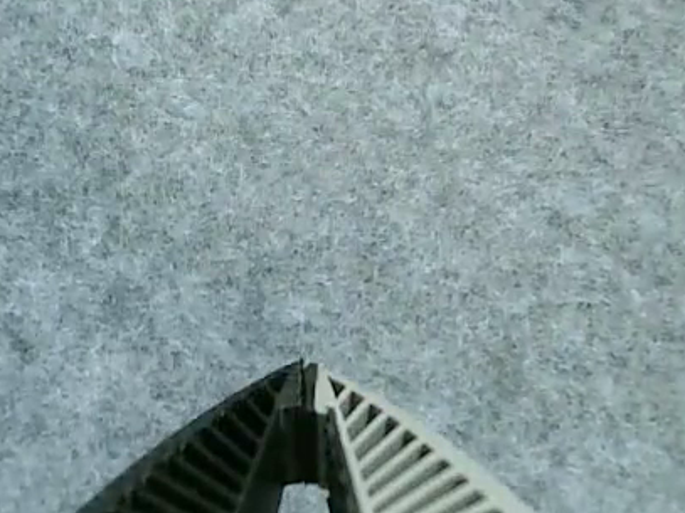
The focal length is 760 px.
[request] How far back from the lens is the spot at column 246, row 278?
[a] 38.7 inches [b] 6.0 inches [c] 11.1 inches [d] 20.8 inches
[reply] [b]
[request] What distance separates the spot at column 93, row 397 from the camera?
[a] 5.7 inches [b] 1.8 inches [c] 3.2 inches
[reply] [a]
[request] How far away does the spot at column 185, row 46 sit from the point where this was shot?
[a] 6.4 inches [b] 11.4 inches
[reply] [a]
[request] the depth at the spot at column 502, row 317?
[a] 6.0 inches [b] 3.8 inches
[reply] [a]
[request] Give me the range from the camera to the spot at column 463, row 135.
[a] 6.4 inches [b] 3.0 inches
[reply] [a]
